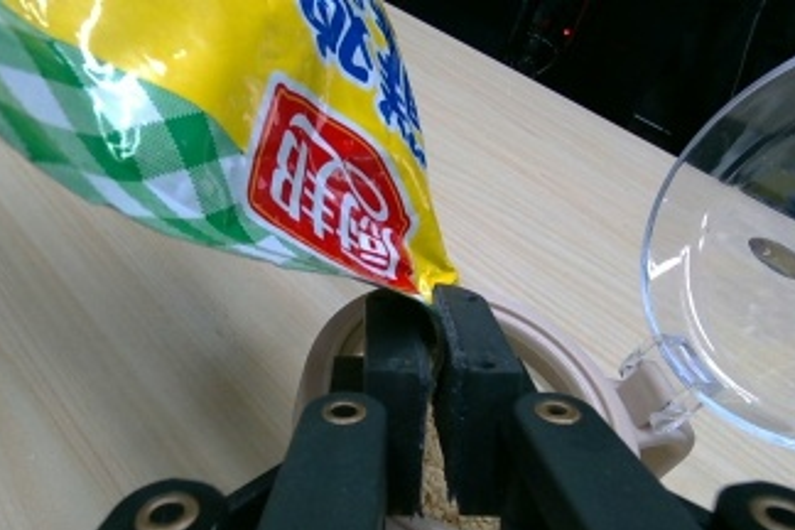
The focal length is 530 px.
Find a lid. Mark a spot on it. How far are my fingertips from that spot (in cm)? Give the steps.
Where the fingertips would meet: pixel (416, 335), depth ~ 11.2 cm
Lid: pixel (771, 244), depth ~ 12.4 cm
Ahead = object depth - fingertip depth = 12.4 - 11.2 = 1.2 cm
Right of the fingertips ~ 8.5 cm
Down from the fingertips ~ -2.0 cm
Straight-line distance = sqrt(ahead**2 + right**2 + down**2) = sqrt(1.2**2 + 8.5**2 + (-2.0)**2) = 8.8 cm
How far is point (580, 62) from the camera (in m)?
1.827
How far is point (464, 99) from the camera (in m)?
0.480
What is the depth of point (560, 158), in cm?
43.5
